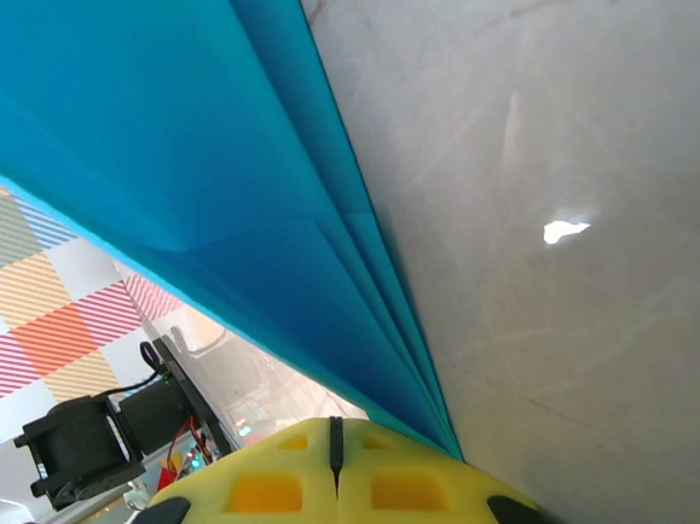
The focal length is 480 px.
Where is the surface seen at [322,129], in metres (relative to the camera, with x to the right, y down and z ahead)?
(-0.004, -0.017, 0.061)

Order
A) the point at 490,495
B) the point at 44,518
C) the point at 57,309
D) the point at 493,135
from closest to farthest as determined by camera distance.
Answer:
the point at 493,135, the point at 490,495, the point at 44,518, the point at 57,309

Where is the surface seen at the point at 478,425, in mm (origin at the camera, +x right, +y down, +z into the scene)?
(17, 22, 65)

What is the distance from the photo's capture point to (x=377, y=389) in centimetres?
7.4

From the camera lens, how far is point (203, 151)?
0.222 feet

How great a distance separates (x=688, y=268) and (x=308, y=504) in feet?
0.166

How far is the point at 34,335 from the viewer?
0.667m

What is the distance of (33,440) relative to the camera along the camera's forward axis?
40.4 cm

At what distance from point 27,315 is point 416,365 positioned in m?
0.756

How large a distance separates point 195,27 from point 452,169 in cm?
3.9

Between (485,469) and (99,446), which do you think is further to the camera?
(99,446)

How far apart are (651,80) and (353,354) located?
5.3 cm

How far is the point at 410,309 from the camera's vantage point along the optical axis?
0.215 feet

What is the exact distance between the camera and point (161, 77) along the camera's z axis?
0.064 m

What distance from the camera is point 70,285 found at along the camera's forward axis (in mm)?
682

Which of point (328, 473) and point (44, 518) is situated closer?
point (328, 473)

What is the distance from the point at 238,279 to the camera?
0.245 feet

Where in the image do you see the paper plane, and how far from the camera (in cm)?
(191,132), 6.7 cm
